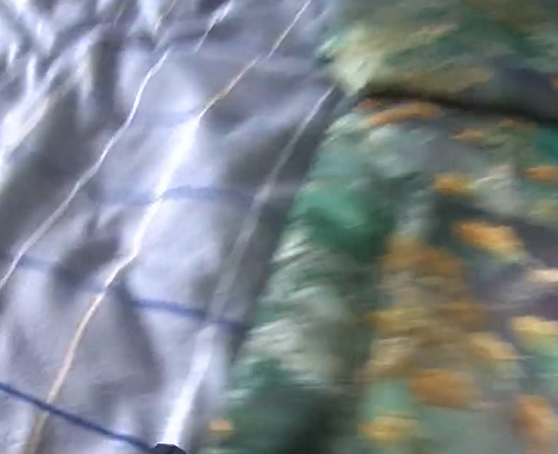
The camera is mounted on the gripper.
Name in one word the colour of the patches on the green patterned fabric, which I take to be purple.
Orange
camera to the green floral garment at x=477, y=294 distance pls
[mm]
177
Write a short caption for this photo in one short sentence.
Two patterned fabrics lie side by side in a blurry close-up.
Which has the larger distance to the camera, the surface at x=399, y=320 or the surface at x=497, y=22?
surface at x=497, y=22
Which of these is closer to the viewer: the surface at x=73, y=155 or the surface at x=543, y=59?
surface at x=73, y=155
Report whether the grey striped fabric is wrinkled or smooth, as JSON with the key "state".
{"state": "wrinkled"}
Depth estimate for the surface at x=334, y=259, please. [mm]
184
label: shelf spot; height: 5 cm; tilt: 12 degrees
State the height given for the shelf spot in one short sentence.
The height given for the shelf spot is 5 cm.
